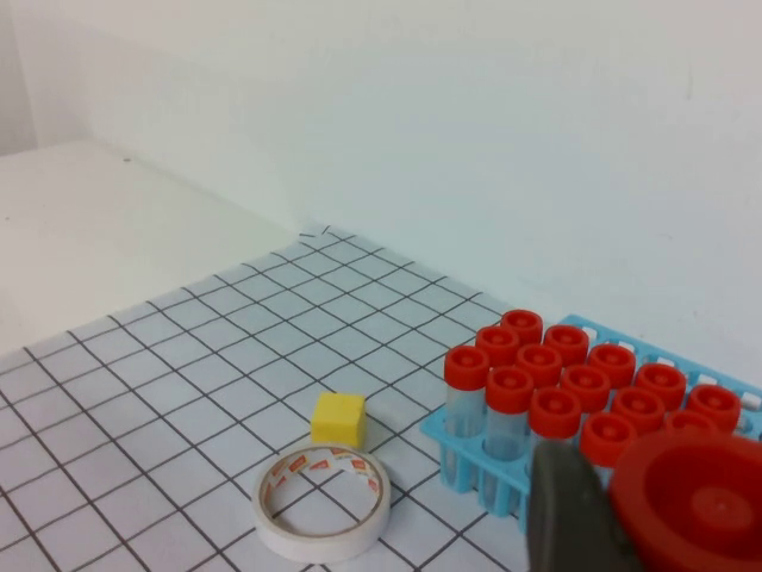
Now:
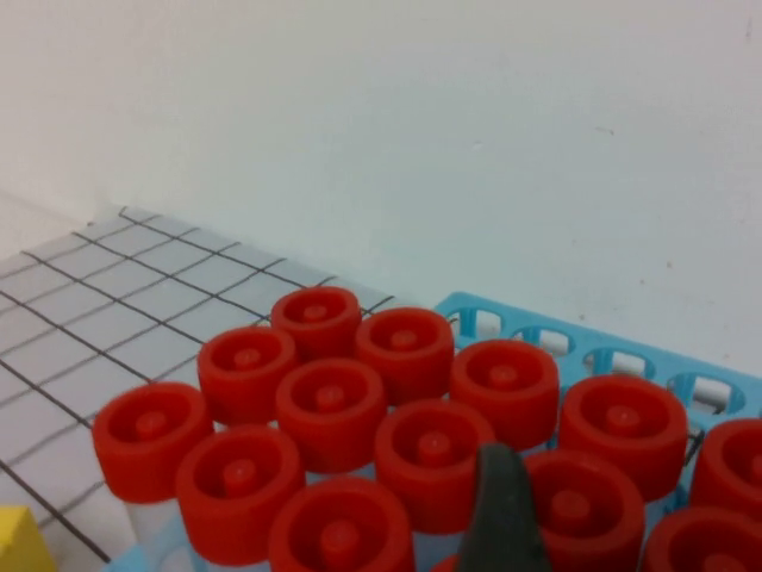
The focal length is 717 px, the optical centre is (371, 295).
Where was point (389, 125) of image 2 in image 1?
[538, 212]
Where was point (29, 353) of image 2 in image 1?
[304, 320]
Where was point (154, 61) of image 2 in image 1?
[384, 148]
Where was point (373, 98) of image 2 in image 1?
[531, 196]
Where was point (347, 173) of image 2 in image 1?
[505, 233]
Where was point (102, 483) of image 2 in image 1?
[373, 394]
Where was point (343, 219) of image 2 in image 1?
[497, 259]
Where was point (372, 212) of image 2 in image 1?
[517, 258]
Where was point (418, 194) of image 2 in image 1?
[550, 252]
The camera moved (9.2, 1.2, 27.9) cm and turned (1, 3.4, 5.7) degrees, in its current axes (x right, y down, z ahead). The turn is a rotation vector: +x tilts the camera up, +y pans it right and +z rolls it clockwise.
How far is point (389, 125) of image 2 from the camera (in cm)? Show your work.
In image 1: (538, 212)
Lens distortion: small
Without the rotation = (538, 212) rotated by (-1, -3.4, -5.7) degrees = (485, 212)
Parallax in x = 485 - 389 = 96 px
Pixels from centre = 485 - 371 = 114 px
Depth = (focal length * move right - pixels from centre * move ahead) / parallax = (717 * 9.2 - 114 * 27.9) / 96 = (6596.4 - 3180.6) / 96 = 3415.8 / 96 = 35.6 cm
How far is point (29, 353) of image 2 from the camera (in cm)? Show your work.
In image 1: (304, 320)
Lens distortion: small
Without the rotation = (304, 320) rotated by (-1, -3.4, -5.7) degrees = (264, 341)
Parallax in x = 264 - 29 = 235 px
Pixels from centre = 264 - 371 = -107 px
Depth = (focal length * move right - pixels from centre * move ahead) / parallax = (717 * 9.2 - (-107) * 27.9) / 235 = (6596.4 - (-2985.3)) / 235 = 9581.7 / 235 = 40.8 cm
